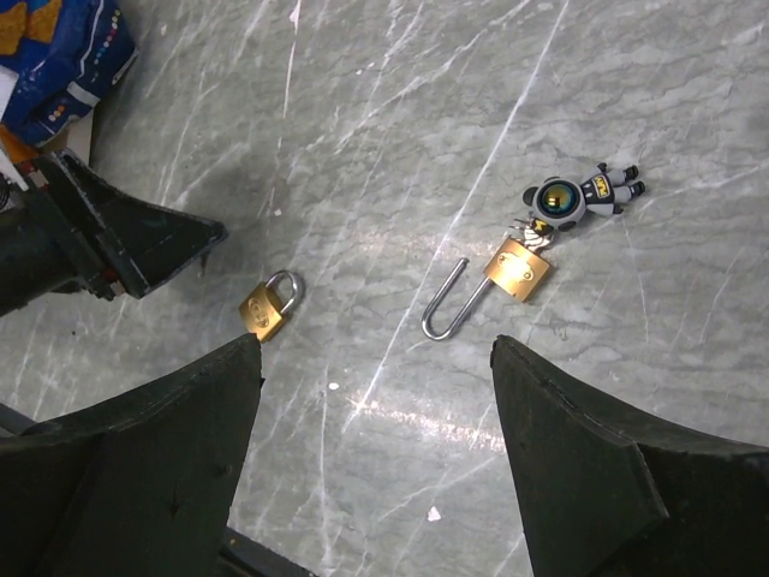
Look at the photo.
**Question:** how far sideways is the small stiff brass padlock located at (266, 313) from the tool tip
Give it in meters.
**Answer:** 0.091 m to the left

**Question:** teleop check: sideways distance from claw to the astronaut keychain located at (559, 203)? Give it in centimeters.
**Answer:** 9.1 cm to the right

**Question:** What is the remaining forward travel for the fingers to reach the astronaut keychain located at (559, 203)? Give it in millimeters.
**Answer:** 111 mm

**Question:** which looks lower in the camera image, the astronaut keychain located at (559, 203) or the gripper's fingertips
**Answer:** the gripper's fingertips

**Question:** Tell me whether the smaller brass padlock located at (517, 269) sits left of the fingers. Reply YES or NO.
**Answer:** NO

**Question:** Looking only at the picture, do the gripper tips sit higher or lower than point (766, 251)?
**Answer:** lower

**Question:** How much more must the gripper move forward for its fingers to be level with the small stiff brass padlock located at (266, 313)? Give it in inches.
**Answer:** 5.1 in

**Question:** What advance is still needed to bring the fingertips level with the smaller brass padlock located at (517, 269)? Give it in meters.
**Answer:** 0.095 m

